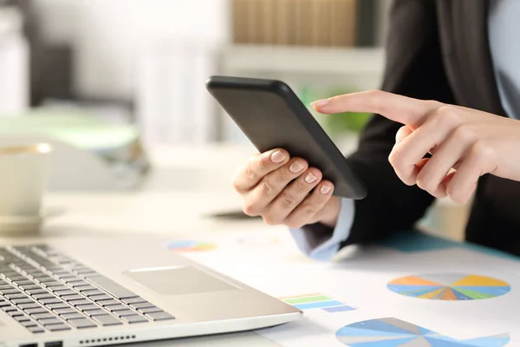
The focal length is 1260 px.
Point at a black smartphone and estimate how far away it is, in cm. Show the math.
Position in the image: (284, 126)
Opposite edges: (210, 77), (366, 190)
Apparent size = sqrt((366 - 210)^2 + (190 - 77)^2) = 193 px
Physical size: about 14.0 cm
Depth = focal length * physical size / apparent size = 1260 * 14.0 / 193 = 91.4 cm
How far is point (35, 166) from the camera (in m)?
1.167
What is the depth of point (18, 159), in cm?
115.7
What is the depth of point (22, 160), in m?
1.159
